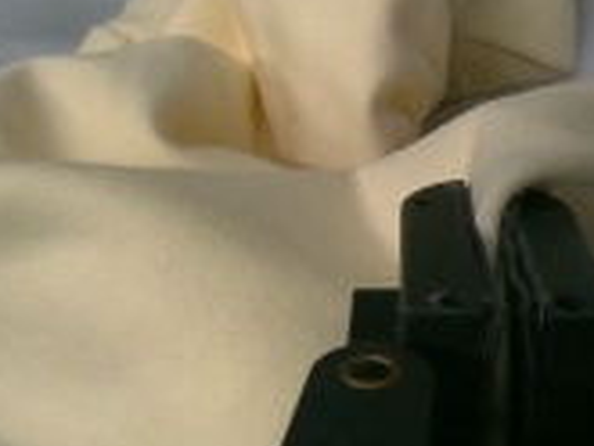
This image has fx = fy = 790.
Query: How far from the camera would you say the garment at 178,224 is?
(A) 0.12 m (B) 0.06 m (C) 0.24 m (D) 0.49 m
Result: A
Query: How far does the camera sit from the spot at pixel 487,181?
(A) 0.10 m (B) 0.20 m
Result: A
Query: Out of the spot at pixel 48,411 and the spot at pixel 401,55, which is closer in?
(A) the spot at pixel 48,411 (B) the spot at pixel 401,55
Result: A
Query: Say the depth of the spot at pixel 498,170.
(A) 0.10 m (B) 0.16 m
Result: A
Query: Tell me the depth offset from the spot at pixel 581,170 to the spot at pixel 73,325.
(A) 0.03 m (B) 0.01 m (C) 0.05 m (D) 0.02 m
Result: A
